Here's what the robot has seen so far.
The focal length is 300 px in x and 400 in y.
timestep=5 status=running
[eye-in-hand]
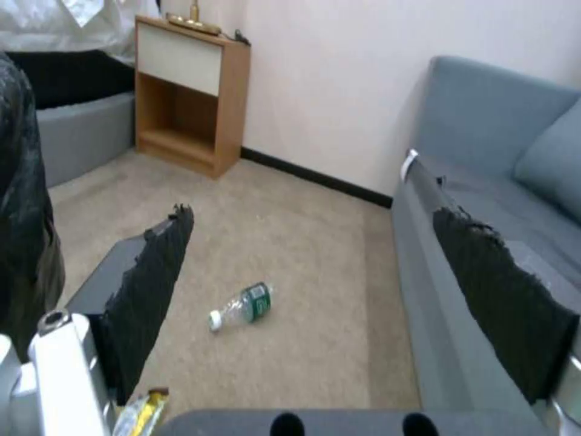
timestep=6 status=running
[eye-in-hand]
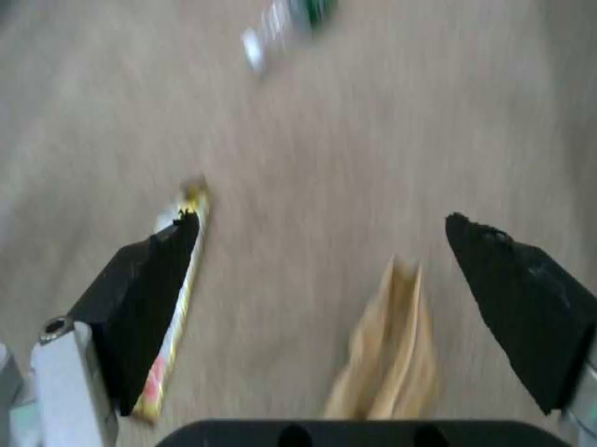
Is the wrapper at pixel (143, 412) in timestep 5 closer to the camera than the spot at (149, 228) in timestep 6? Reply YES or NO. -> NO.
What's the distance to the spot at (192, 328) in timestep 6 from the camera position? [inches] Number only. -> 12.9
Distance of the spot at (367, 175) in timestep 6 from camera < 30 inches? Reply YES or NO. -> YES.
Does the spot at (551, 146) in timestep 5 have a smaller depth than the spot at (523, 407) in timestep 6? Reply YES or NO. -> NO.
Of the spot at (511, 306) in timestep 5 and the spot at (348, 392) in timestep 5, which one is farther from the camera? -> spot at (348, 392) in timestep 5
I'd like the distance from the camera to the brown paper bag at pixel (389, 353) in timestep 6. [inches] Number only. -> 9.3
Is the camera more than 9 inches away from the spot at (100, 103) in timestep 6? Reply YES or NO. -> YES.
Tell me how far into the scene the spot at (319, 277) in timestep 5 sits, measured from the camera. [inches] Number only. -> 37.1
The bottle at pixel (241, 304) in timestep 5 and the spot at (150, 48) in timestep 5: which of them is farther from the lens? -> spot at (150, 48) in timestep 5
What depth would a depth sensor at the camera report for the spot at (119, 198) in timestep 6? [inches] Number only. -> 16.6
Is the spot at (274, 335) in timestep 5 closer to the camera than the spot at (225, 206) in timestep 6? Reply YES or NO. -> NO.
